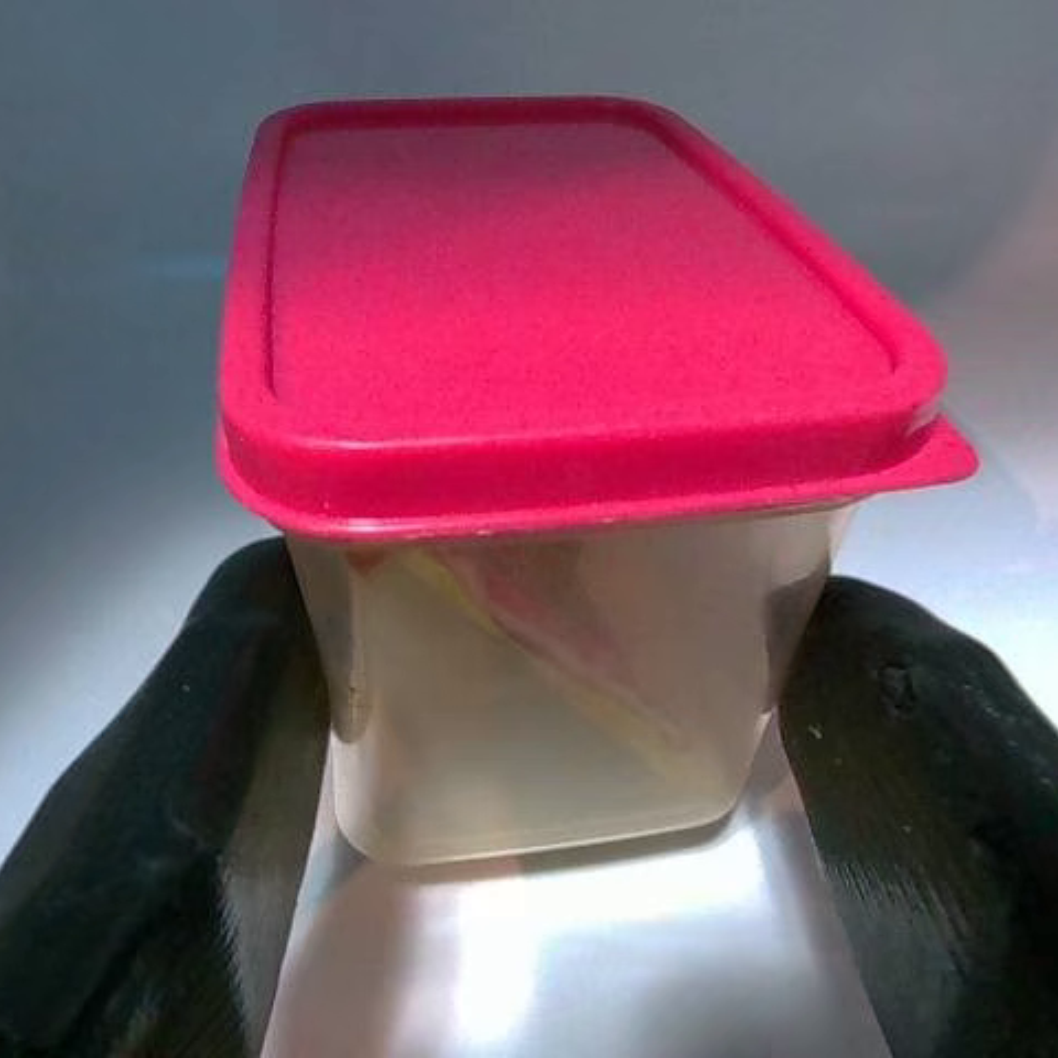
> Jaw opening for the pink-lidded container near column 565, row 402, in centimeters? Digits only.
5.8
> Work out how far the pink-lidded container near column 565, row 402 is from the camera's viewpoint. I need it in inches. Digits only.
2.8
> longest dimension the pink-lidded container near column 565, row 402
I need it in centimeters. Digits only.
9.9
